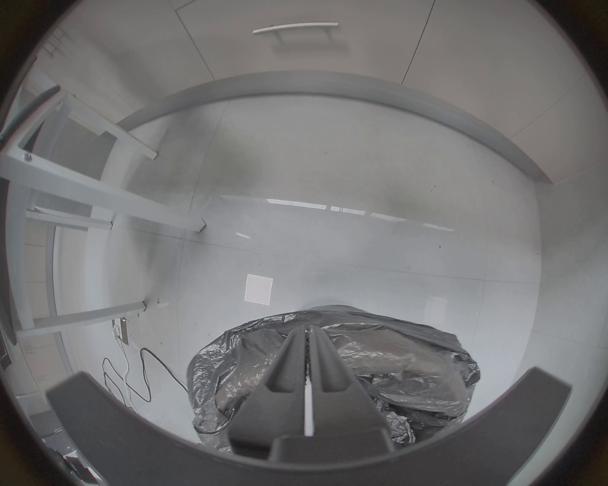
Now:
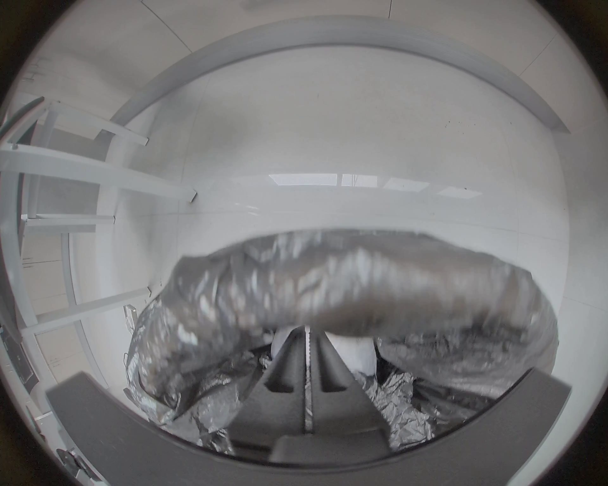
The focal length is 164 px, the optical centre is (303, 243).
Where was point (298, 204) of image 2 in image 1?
[300, 250]
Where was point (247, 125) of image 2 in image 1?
[259, 167]
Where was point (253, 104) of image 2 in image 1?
[265, 147]
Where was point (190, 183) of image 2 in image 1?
[199, 212]
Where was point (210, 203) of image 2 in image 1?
[218, 236]
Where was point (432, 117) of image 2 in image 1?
[421, 178]
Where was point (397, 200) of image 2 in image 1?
[383, 252]
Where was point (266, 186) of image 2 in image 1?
[273, 229]
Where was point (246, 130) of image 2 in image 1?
[257, 172]
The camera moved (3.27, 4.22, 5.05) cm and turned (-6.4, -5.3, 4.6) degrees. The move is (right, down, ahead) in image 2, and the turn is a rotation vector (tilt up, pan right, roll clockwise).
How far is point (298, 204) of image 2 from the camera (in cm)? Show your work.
Same point in image 1: (300, 250)
Lens distortion: small
Corrected for the turn = (300, 250) rotated by (6.4, 5.3, -4.6) degrees = (315, 231)
Parallax in y = 231 − 204 = 27 px
Pixels from centre = 231 − 243 = -12 px
Depth = (focal length × move down − pixels from centre × move ahead) / parallax = (164 × 4.22 − (-12) × 5.05) / 27 = (692.08 − (-60.6)) / 27 = 752.68 / 27 = 27.9 cm
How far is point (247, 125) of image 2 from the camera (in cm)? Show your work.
Same point in image 1: (259, 167)
Lens distortion: too large to triangulate
Depth ≈ 29.4 cm
